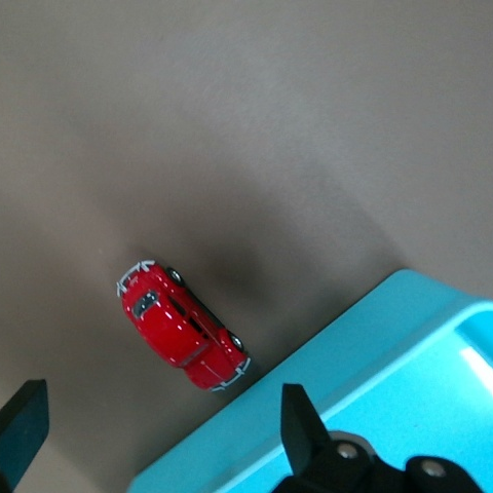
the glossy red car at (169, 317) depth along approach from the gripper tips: 4.3 inches
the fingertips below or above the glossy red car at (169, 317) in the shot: below
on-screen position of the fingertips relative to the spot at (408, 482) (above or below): above
